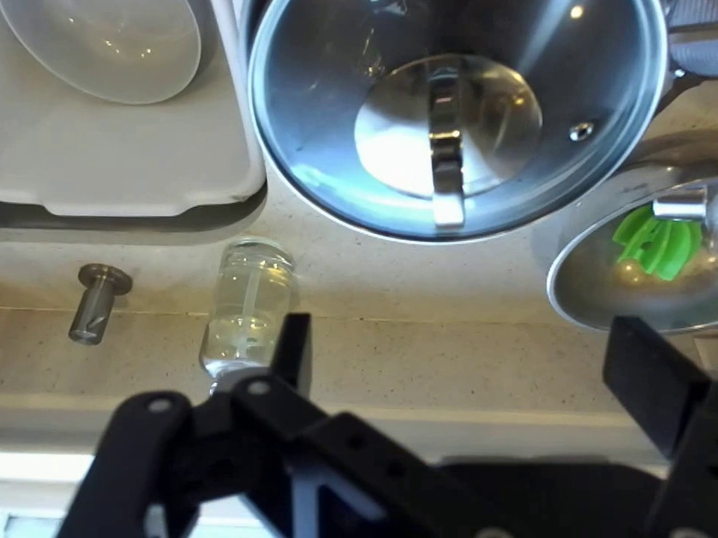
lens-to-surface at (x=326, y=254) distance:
51.7 centimetres
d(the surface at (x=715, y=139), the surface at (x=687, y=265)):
10.5 centimetres
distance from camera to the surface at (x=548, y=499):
8.6 centimetres
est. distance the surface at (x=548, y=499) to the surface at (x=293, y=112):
20.1 centimetres
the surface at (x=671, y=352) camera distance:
13.2 centimetres
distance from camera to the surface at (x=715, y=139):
37.6 centimetres
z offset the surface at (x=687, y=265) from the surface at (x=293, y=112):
18.8 centimetres
